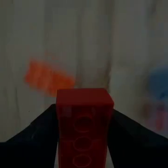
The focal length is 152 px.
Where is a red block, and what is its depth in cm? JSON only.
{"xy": [84, 122], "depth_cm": 8.5}
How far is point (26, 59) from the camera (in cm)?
21.4
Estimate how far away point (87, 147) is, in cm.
9.3
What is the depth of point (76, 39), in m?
0.20
